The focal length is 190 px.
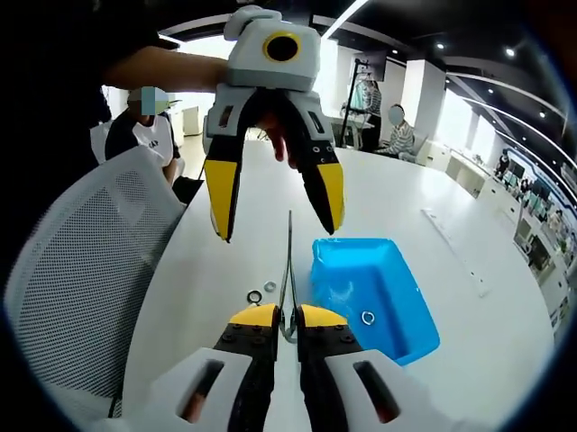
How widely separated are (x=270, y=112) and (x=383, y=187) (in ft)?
1.482

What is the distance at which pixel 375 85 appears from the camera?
64.54 inches

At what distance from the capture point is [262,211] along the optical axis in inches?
13.91

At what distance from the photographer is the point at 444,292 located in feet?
0.748

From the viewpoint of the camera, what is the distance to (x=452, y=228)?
38.3 centimetres

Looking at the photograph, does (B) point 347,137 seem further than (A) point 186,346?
Yes

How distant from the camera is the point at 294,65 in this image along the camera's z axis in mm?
114

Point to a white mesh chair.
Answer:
(82, 271)

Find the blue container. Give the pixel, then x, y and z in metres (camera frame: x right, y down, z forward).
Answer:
(397, 301), at (0.140, 0.108, 0.205)

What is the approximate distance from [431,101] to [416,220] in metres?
4.393

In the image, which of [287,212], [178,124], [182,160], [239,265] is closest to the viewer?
[239,265]

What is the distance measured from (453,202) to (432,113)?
408.9cm

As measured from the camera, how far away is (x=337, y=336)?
0.233 feet

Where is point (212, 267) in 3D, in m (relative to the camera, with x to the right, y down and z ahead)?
(-0.107, 0.066, 0.241)

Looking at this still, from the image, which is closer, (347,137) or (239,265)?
(239,265)

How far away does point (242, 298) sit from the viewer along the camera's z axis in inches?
8.31

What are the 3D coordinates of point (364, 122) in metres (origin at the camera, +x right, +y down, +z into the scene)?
(0.886, -1.155, 1.941)

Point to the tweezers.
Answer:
(288,261)

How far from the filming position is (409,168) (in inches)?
28.54

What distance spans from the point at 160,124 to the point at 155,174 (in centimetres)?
58.1
